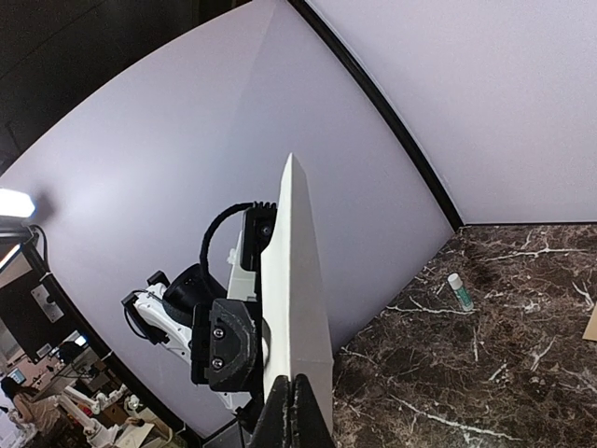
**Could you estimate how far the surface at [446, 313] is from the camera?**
621 mm

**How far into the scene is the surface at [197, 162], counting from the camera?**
752 mm

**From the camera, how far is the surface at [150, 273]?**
717 mm

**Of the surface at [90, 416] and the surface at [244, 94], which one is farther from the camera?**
the surface at [90, 416]

